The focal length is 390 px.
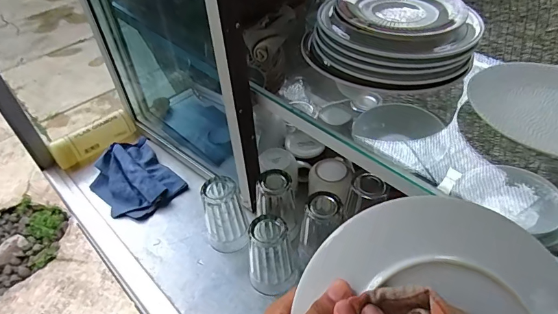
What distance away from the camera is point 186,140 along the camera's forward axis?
0.855 m

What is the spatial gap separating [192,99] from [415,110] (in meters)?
0.545

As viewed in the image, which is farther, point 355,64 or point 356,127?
point 356,127

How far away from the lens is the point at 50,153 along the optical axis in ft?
2.750

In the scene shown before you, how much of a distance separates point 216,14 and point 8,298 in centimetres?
198.2

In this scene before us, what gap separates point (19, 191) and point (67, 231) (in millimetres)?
493

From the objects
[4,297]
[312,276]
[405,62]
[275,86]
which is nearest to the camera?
[312,276]

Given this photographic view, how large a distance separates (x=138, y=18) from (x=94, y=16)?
0.362 feet

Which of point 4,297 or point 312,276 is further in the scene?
point 4,297

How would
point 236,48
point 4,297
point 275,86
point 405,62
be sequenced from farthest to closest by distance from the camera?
point 4,297 > point 275,86 > point 405,62 > point 236,48

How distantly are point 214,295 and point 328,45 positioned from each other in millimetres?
430

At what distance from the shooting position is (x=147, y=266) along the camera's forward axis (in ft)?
2.189

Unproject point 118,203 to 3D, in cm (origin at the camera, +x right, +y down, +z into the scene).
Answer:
(-30.9, 8.9, 75.4)

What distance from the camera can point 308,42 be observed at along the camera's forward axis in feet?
1.948

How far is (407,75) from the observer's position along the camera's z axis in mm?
576

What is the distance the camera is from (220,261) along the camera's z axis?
2.193 feet

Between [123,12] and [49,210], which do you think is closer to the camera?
[123,12]

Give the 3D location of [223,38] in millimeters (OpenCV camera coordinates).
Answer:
(-67, -143, 470)

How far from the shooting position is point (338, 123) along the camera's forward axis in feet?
2.489

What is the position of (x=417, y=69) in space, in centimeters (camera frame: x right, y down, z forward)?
(20.1, -12.7, 56.9)

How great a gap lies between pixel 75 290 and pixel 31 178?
2.739ft

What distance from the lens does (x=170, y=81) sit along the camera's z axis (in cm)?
97.8

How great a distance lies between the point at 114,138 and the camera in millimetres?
870
